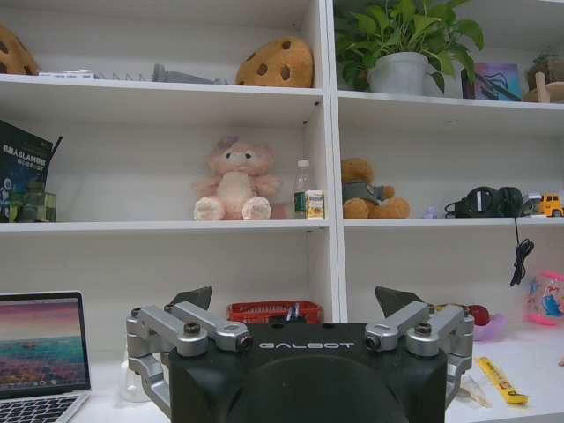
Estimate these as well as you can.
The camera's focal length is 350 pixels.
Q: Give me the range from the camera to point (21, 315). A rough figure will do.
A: 60 centimeters
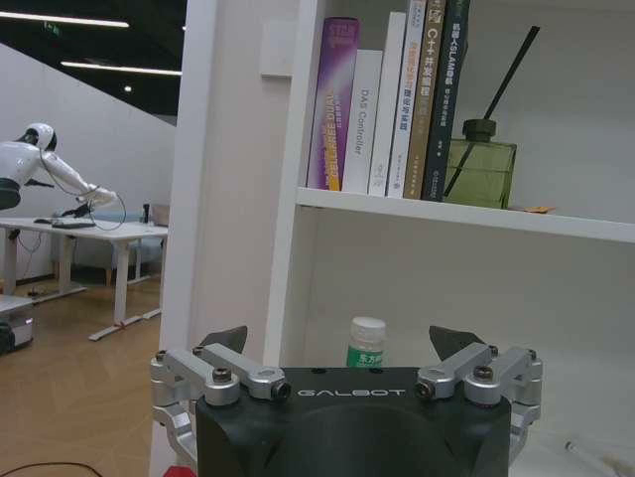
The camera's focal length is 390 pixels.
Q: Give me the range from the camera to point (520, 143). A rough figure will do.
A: 61 centimeters
